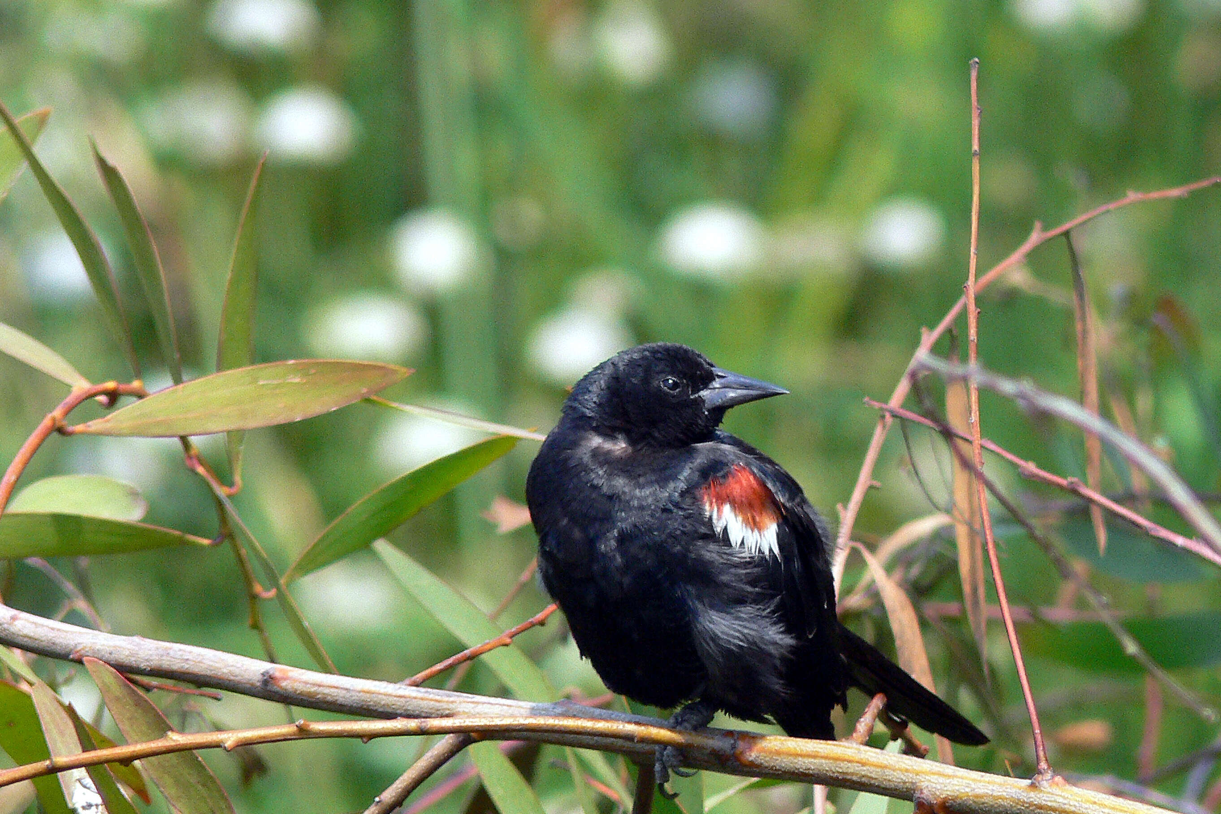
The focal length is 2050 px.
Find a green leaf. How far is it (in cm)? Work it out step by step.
Pixel: (249, 397)
Edges: (73, 429), (410, 370)
Size in the image = √((410 - 73)² + (429 - 370)²) = 342 px
Physical size ≈ 9.5 cm
Depth = focal length × physical size / size in the image = 2050 × 9.5 / 342 = 56.9 cm
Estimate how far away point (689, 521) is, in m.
0.680
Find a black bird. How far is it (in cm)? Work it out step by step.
Pixel: (698, 558)
Edges: (571, 395), (957, 742)
Size in the image = √((957 - 571)² + (742 - 395)²) = 519 px
Physical size ≈ 17.3 cm
Depth = focal length × physical size / size in the image = 2050 × 17.3 / 519 = 68.3 cm
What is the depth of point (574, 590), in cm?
68.5
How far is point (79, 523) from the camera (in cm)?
59.5
